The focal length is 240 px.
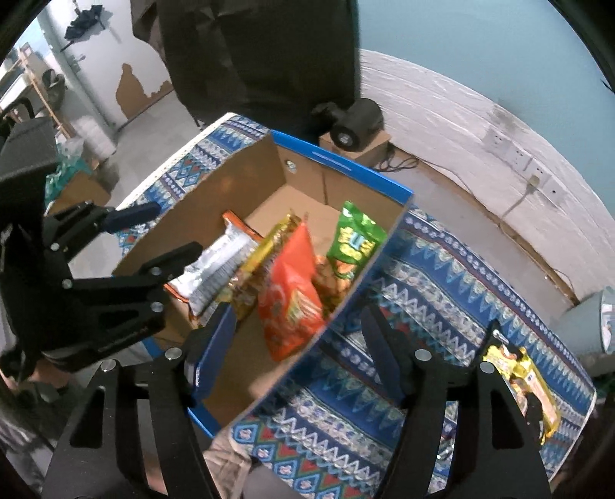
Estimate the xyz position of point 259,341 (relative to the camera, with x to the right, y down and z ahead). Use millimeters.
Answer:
(-49, 120, 286)

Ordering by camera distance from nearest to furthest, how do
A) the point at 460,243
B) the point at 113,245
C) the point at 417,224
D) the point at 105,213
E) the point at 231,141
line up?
the point at 105,213 → the point at 460,243 → the point at 417,224 → the point at 231,141 → the point at 113,245

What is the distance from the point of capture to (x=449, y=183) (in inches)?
30.55

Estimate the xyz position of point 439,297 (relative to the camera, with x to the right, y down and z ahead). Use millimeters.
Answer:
(187, 65, 269)

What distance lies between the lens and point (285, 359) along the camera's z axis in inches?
10.54

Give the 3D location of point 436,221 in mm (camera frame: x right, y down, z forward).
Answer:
(209, -41, 313)

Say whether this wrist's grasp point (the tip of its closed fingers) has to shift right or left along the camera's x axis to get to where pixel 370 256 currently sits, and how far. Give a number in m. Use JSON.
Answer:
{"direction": "right", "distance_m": 0.084}

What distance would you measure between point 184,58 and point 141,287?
66.8 cm

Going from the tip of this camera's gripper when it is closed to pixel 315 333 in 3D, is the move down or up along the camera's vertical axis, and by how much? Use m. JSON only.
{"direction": "down", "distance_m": 0.034}

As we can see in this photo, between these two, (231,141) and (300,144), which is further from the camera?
(231,141)

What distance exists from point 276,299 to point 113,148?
2.049 metres

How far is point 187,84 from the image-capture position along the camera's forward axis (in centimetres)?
53.5

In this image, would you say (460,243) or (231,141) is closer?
(460,243)

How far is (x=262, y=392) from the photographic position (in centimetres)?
25.2

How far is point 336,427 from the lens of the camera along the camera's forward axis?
0.721 ft

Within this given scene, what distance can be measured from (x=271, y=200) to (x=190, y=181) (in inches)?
8.17

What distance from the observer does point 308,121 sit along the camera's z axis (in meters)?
0.736

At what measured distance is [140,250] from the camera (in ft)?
0.820

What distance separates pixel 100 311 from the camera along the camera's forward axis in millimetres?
89

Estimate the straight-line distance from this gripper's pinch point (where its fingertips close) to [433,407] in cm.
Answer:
8.9

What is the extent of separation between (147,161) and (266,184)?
4.255ft

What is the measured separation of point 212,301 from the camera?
0.980 feet

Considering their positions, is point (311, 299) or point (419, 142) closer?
point (311, 299)

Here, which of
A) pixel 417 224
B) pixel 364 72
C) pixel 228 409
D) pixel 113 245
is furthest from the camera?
pixel 113 245

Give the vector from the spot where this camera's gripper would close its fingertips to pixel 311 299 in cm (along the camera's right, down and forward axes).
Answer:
(0.9, 0.1, 3.9)

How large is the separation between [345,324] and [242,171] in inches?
9.96

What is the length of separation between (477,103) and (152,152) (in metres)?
1.685
